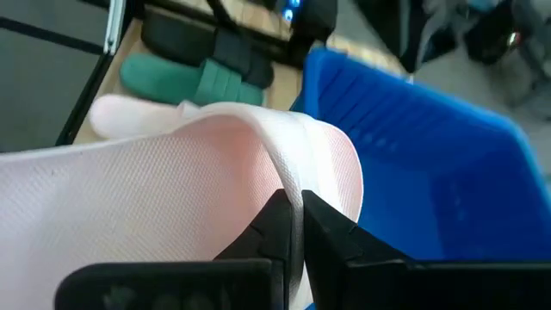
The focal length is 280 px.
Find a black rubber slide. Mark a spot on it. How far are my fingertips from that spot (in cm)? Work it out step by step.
Where the fingertips would meet: pixel (300, 201), depth: about 10.9 cm
Black rubber slide: pixel (182, 42), depth: about 55.0 cm
Forward = object depth - fingertip depth = 55.0 - 10.9 = 44.1 cm
Right of the fingertips: about -18.9 cm
Down from the fingertips: about -23.7 cm
Straight-line distance = sqrt(forward^2 + right^2 + down^2) = sqrt(44.1^2 + (-18.9)^2 + (-23.7)^2) = 53.5 cm
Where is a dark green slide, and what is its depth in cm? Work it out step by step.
Location: (164, 81)
Edge pixels: (120, 76), (255, 86)
Apparent span = sqrt((255 - 120)^2 + (86 - 76)^2) = 135 px
Physical span: about 24.8 cm
Depth = focal length * physical span / apparent span = 280 * 24.8 / 135 = 51.4 cm
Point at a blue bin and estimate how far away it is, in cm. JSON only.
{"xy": [456, 207], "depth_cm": 57.1}
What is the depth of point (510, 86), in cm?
298.9
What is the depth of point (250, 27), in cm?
67.1
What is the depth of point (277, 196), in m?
0.10
